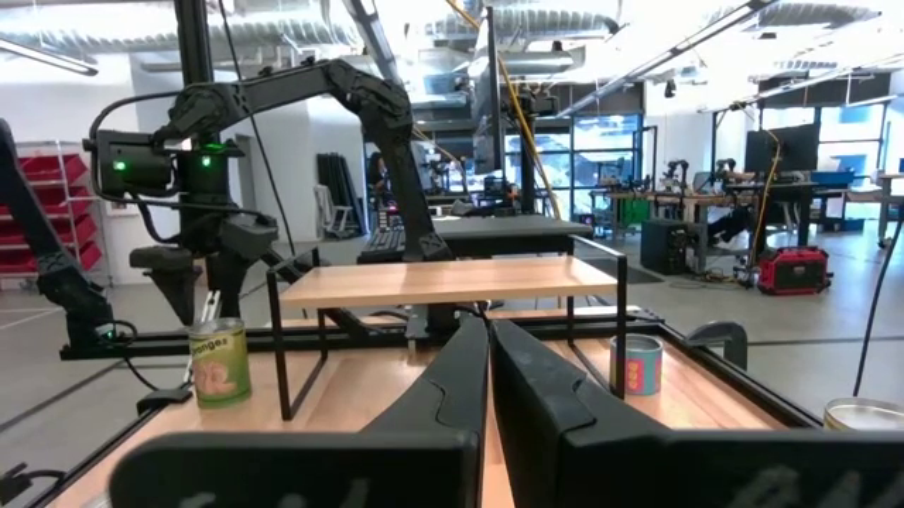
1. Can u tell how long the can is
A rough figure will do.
~11cm
